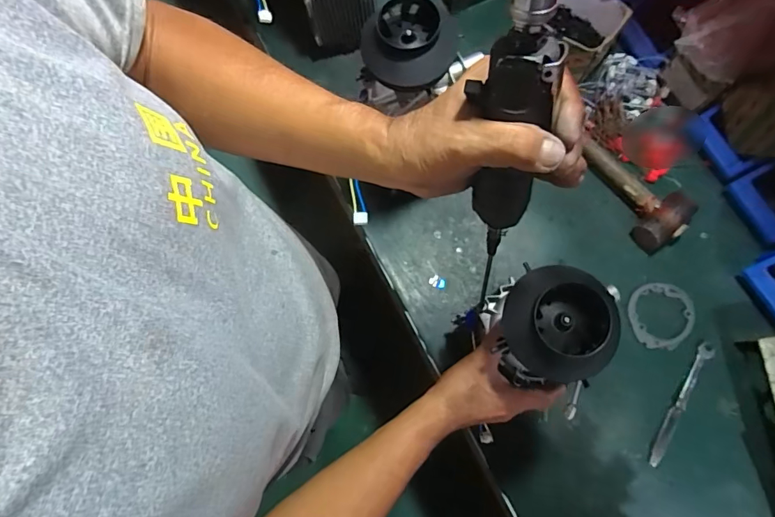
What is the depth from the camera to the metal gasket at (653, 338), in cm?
70.5
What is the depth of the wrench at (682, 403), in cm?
67.5
